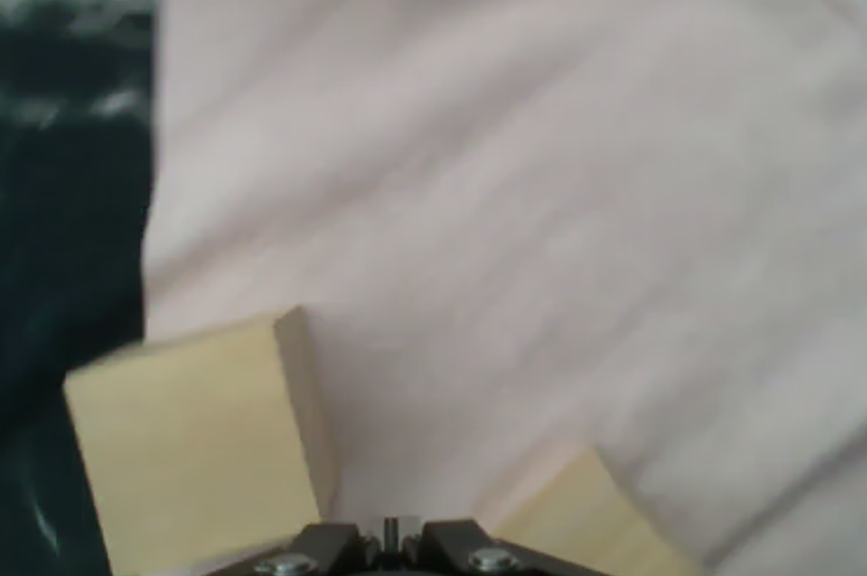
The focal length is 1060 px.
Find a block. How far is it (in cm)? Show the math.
Position in the image: (207, 455)
Endpoints: (88, 474), (322, 416)
Size in the image = √((322 - 88)² + (474 - 416)²) = 241 px
Physical size ≈ 6.9 cm
Depth = focal length · physical size / size in the image = 1060 · 6.9 / 241 = 30.3 cm
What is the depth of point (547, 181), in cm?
34.6
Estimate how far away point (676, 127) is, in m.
0.343
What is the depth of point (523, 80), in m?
0.344
